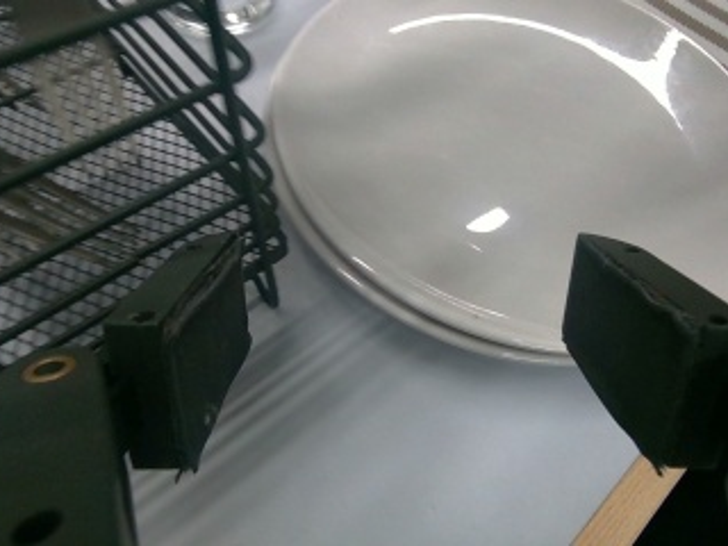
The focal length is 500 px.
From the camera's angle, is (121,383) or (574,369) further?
(574,369)

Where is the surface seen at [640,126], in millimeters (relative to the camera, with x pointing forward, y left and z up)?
(220, -126, 67)

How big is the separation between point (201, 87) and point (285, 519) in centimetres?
11.9

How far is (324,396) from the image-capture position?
0.161 metres

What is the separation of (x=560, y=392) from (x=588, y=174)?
97mm

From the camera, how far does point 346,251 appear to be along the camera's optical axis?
159mm

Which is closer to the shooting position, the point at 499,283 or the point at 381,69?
the point at 499,283

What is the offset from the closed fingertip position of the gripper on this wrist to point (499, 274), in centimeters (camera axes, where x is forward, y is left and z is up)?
(7.0, -3.8, 0.2)

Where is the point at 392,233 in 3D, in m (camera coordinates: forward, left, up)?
(0.185, -0.011, 0.015)

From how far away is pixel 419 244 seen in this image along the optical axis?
0.185 meters

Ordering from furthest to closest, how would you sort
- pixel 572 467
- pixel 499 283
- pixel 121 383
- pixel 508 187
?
pixel 508 187 > pixel 499 283 > pixel 572 467 > pixel 121 383

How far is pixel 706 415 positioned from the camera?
2.86 inches

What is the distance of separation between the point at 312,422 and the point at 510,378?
6.8cm

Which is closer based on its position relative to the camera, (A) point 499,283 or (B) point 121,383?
(B) point 121,383

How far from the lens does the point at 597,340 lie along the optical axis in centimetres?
9.3

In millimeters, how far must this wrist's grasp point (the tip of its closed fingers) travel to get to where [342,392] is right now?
66

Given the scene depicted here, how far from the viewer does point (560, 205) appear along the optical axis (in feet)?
0.653

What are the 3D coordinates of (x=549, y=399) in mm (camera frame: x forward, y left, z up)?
(165, -63, -43)

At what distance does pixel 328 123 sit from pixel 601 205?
117mm

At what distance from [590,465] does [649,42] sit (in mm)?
199

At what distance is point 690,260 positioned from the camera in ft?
0.594

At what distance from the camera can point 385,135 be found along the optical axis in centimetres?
20.8

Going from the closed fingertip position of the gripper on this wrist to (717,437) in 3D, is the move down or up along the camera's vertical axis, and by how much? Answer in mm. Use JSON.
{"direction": "down", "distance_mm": 23}

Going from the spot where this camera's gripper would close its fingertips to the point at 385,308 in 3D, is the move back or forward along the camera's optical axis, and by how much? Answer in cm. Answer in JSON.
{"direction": "forward", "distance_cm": 4.7}

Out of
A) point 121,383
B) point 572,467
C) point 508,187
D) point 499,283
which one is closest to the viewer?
point 121,383

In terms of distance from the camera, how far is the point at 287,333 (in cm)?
17.0

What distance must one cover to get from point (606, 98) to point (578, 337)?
0.570 ft
